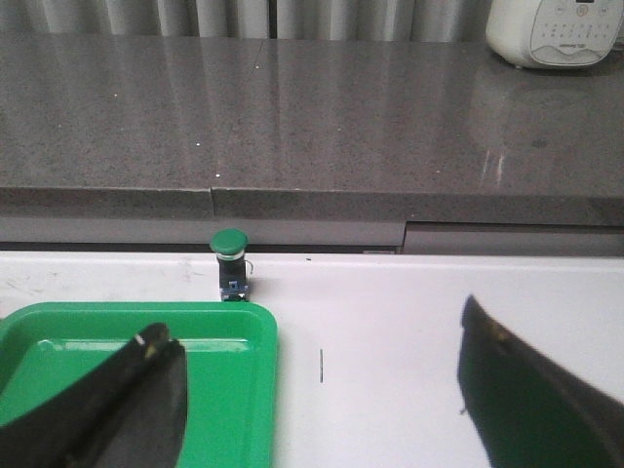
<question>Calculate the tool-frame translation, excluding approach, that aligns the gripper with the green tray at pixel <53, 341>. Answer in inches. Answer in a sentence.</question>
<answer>It's 10.0 inches left and 8.0 inches down in the gripper's frame.</answer>
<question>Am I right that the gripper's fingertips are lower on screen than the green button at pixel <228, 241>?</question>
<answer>Yes.</answer>
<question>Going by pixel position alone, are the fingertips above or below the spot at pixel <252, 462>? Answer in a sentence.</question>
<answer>In the picture, the fingertips are above the spot at pixel <252, 462>.</answer>
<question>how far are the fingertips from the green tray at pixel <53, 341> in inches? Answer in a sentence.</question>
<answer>Measured from the fingertips, the green tray at pixel <53, 341> is 17.5 inches away.</answer>
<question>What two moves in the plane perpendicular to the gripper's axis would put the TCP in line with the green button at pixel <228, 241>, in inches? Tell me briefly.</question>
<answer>Move the gripper 3.5 inches left and 4.7 inches down.</answer>
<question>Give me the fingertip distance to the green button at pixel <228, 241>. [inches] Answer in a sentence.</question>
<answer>From the end effector fingertips to the green button at pixel <228, 241> it is 15.2 inches.</answer>
